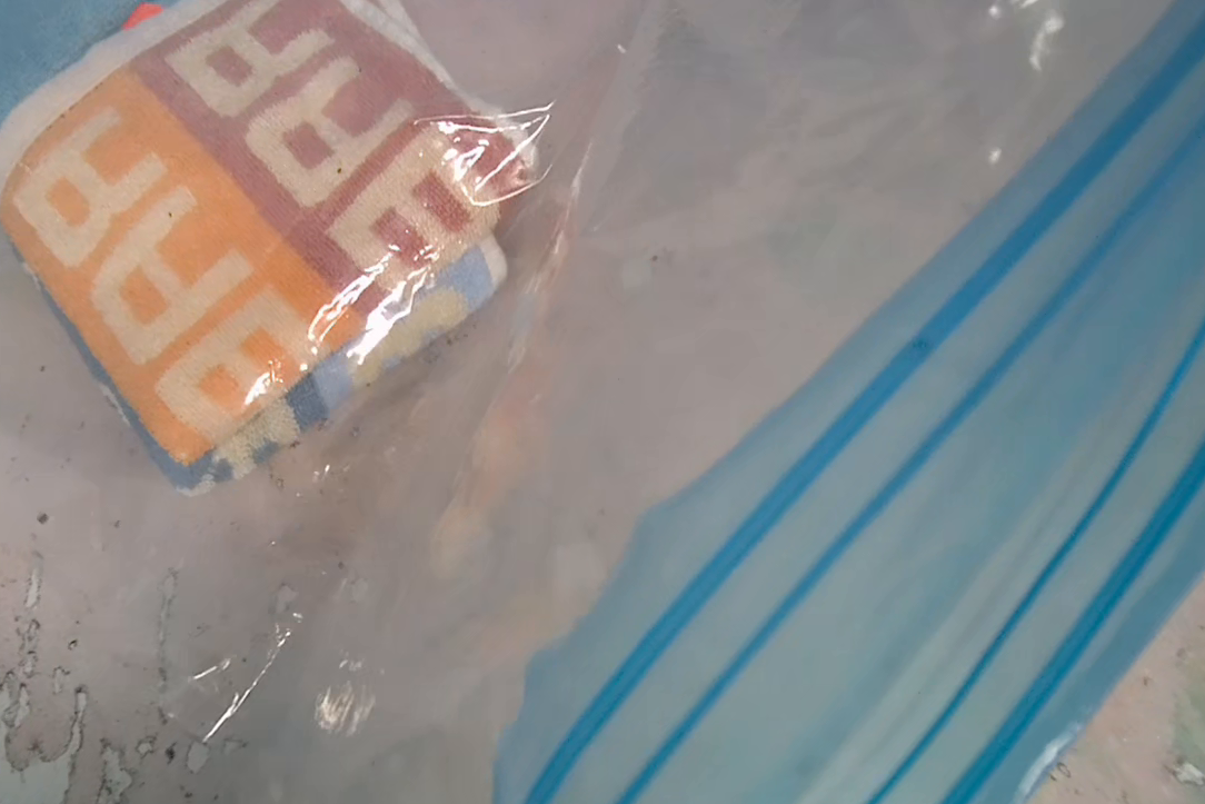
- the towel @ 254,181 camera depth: 189 mm
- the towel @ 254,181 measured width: 114 mm
